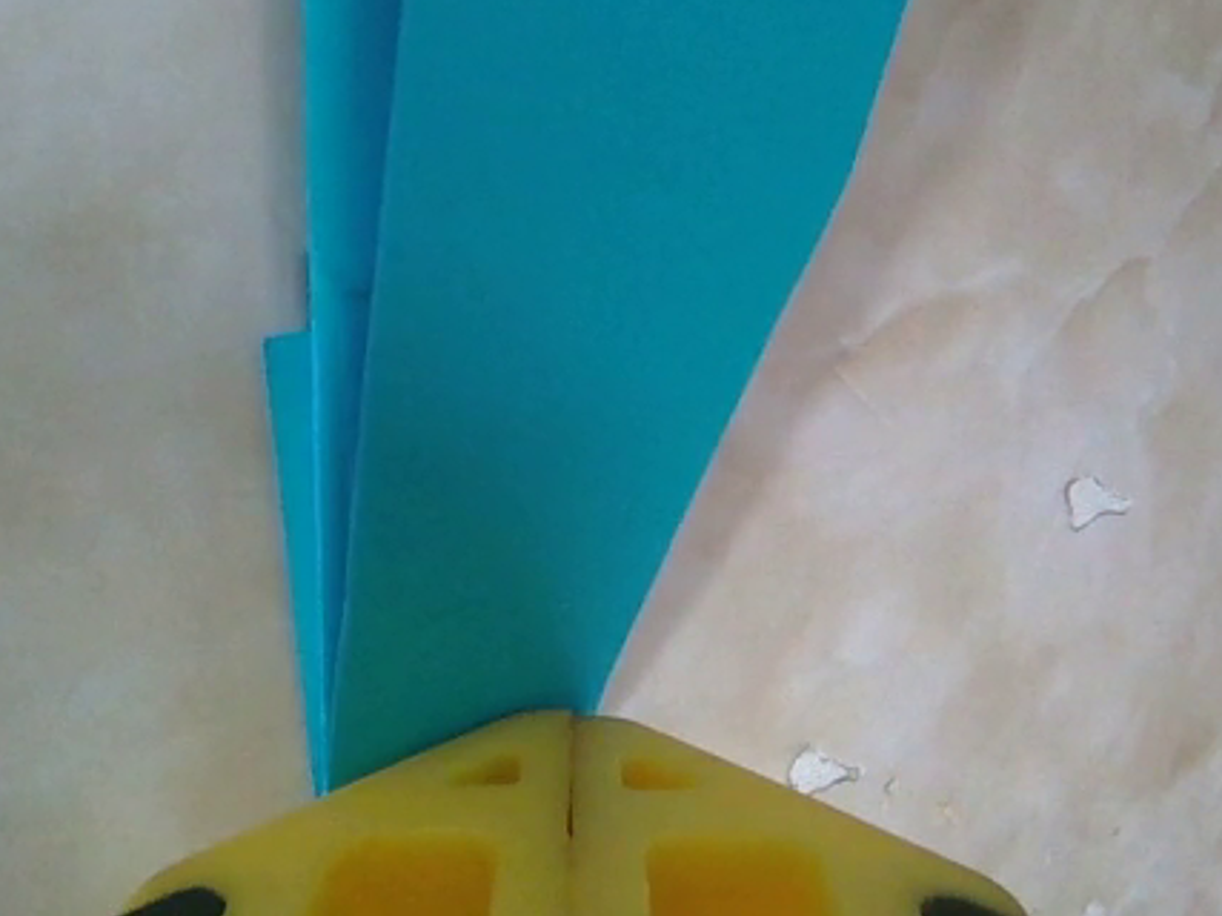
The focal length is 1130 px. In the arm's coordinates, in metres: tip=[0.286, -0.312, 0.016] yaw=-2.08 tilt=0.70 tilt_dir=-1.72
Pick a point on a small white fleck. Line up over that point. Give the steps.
Small white fleck: at (1091, 499)
Spot straight below the gripper: (555, 763)
Offset right in the picture ≈ 0.083 m
Offset up in the picture ≈ 0.006 m
Picture right, in the arm's axes = (cos(yaw), sin(yaw)) = (cos(-2.08), sin(-2.08)) = (-0.487, -0.873)
Picture up, in the arm's axes = (-sin(yaw), cos(yaw)) = (0.873, -0.487)
Move = offset right × picture right + offset up × picture up = 0.083 × (-0.487, -0.873) + 0.006 × (0.873, -0.487) = (-0.035, -0.075) m
New position = tip + move = (0.286, -0.312) + (-0.035, -0.075) = (0.251, -0.387) m
Length of the move = √((-0.035)² + (-0.075)²) = 0.083 m
Lined up already (within 0.02 m)? 0.083 ≥ 0.02, so no
